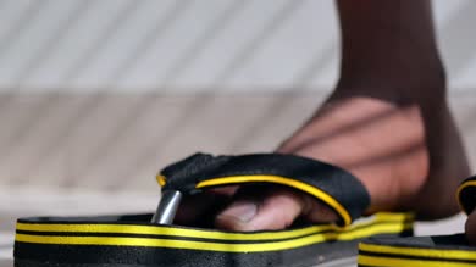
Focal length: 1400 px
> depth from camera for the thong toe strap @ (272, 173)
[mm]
814 mm.
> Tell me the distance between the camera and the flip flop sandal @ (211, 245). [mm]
751 mm.
